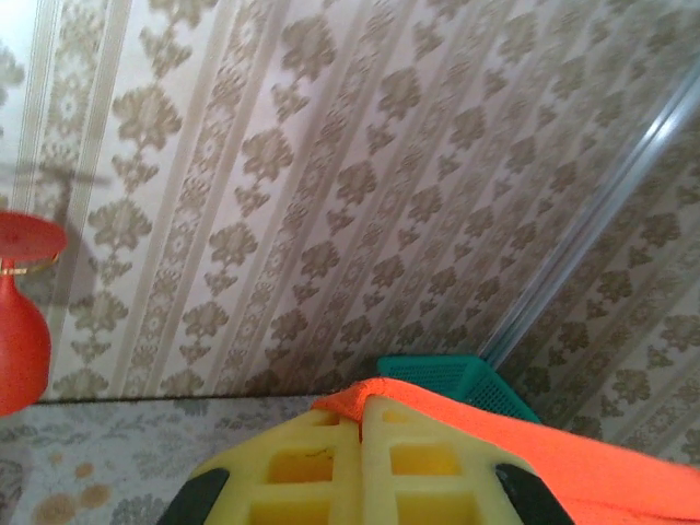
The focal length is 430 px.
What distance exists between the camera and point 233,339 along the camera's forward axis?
2.238ft

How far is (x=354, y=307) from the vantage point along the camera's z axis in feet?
2.507

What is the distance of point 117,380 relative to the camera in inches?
24.73

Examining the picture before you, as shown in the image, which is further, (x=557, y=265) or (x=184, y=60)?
(x=557, y=265)

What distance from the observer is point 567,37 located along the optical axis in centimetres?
63.0

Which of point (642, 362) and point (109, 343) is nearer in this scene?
point (109, 343)

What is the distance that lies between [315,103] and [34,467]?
56.2 cm

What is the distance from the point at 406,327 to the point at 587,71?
21.65 inches

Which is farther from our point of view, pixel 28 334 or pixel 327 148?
pixel 327 148

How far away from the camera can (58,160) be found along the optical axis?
0.441 metres

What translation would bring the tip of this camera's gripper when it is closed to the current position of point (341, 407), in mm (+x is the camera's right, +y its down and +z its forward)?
(-4, -6, -10)

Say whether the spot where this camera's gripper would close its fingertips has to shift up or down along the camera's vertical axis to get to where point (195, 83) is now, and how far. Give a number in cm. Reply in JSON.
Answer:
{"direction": "up", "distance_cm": 22.7}

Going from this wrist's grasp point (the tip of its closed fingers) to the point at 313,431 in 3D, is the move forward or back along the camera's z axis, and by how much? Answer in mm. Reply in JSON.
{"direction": "back", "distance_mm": 19}

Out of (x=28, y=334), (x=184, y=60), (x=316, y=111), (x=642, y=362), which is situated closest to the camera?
(x=28, y=334)

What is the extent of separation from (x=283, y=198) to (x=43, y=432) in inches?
17.31

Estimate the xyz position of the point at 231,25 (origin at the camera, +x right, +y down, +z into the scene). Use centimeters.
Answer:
(-12.7, -24.7, 43.9)

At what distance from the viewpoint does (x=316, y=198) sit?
0.603 m

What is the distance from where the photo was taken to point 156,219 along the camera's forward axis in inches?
20.50

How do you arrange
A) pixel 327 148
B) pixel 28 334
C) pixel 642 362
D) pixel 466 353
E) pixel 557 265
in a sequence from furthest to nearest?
1. pixel 466 353
2. pixel 557 265
3. pixel 642 362
4. pixel 327 148
5. pixel 28 334

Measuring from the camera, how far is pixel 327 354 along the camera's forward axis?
804mm

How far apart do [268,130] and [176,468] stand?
476mm

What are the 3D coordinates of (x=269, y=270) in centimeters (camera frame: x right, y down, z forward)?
(-12.6, 1.1, 63.8)

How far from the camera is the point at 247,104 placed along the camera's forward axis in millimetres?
491

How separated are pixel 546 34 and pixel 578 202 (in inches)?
15.00

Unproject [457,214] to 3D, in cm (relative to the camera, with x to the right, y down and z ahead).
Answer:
(18.2, -8.4, 74.5)

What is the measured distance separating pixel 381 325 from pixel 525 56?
0.511m

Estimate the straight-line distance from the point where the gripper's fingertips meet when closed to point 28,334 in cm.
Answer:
39.6
